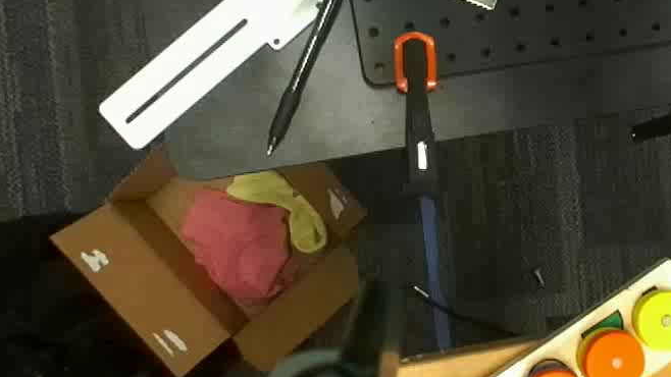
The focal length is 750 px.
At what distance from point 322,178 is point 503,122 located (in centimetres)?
59.9

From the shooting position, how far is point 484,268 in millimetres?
1340

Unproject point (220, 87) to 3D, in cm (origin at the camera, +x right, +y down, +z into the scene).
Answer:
(-8.0, -7.2, 55.7)

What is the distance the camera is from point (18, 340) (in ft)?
4.221

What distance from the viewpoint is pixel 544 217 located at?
4.362ft

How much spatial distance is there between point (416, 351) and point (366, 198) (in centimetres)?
29.1

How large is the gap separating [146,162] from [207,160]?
24.52 inches

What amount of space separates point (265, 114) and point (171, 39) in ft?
0.270

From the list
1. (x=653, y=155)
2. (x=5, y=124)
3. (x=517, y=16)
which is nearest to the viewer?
(x=517, y=16)

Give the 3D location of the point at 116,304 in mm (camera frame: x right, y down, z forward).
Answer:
(-309, 168, 1143)

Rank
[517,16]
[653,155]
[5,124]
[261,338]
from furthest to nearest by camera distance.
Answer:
[5,124] → [653,155] → [261,338] → [517,16]

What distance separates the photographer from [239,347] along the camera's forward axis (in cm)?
117.9

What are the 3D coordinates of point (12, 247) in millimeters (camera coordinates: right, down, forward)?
(-523, 98, 1340)

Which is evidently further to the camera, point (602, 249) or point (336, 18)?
point (602, 249)

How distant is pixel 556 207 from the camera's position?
4.352 feet

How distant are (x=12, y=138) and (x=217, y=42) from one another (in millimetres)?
960

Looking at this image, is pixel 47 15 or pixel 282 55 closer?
pixel 282 55

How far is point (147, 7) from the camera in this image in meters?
0.555

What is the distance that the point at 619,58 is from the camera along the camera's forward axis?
1.730 ft

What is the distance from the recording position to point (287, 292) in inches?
46.71

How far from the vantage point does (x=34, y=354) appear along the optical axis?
1.286 metres

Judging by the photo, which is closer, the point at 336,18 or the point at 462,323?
the point at 336,18

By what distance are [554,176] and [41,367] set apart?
0.914 m
